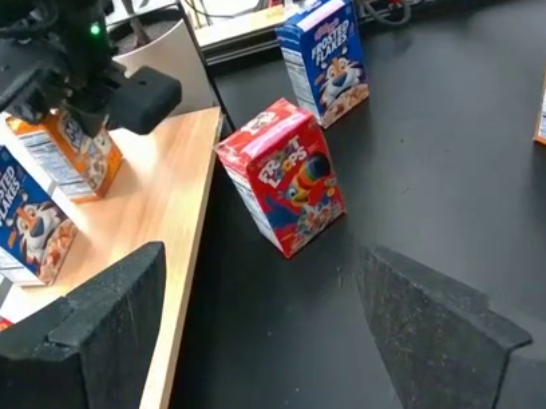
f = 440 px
The red box at (x=275, y=154) or the blue cereal box at (x=319, y=34), which one's closer? Reply in plain English. -> Should be the red box.
I'd like to know the width of the blue cereal box at (x=319, y=34). Give it in cm. Roughly is fine. Reply in plain English. -> Just about 8cm.
